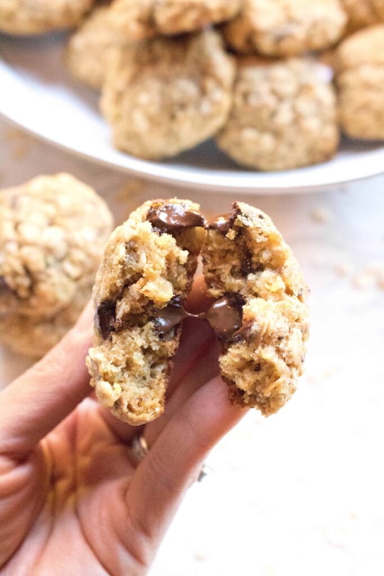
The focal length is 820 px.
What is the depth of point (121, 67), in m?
0.329
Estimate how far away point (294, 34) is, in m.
0.317
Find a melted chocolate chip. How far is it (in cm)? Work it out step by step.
Position in the image: (174, 217)
Endpoints: (147, 216), (204, 219)
Span in the image = sqrt((204 - 147)^2 + (219 - 216)^2) = 57 px
True span: about 1.6 cm
Depth = focal length * true span / span in the image = 820 * 1.6 / 57 = 23.0 cm
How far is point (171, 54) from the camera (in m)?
0.319
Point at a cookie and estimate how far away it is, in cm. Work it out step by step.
Position in the image: (142, 306)
Endpoints: (120, 418), (165, 200)
Span in the image = sqrt((165 - 120)^2 + (418 - 200)^2) = 223 px
True span: about 6.2 cm
Depth = focal length * true span / span in the image = 820 * 6.2 / 223 = 22.8 cm
